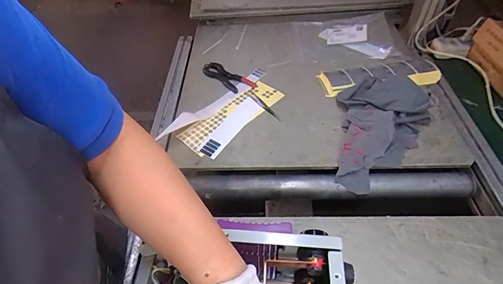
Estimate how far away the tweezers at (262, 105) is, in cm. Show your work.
Edges: (248, 91), (280, 120)
Actual size across the line of sight ≈ 9.7 cm
Size in the image = √((280 - 248)² + (120 - 91)²) = 43 px
Focal length ≈ 330 px
Distance from the camera = focal length × actual size / size in the image = 330 × 9.7 / 43 = 74.4 cm
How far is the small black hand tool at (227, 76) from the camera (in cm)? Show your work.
Edges: (206, 64), (253, 89)
Actual size across the line of sight ≈ 13.1 cm
Size in the image = √((253 - 206)² + (89 - 64)²) = 53 px
Distance from the camera = focal length × actual size / size in the image = 330 × 13.1 / 53 = 81.6 cm
